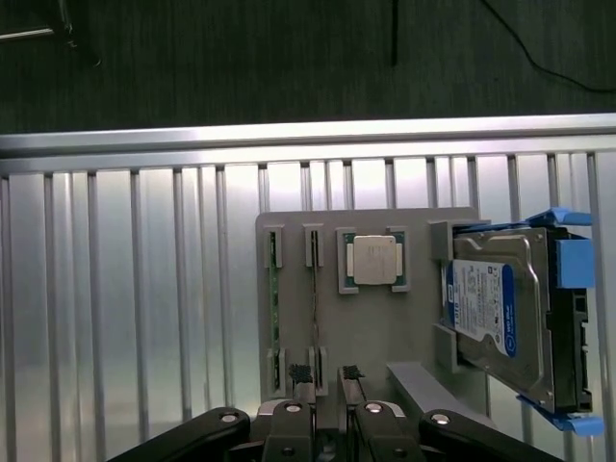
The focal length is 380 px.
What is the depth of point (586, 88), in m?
1.281
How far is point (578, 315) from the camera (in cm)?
20.3
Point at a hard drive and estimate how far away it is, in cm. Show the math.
Position in the image: (516, 320)
Endpoints: (511, 229), (520, 392)
Span in the image = sqrt((520 - 511)^2 + (392 - 229)^2) = 163 px
Physical span ≈ 10.0 cm
Depth = focal length * physical span / span in the image = 380 * 10.0 / 163 = 23.3 cm
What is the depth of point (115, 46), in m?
1.205
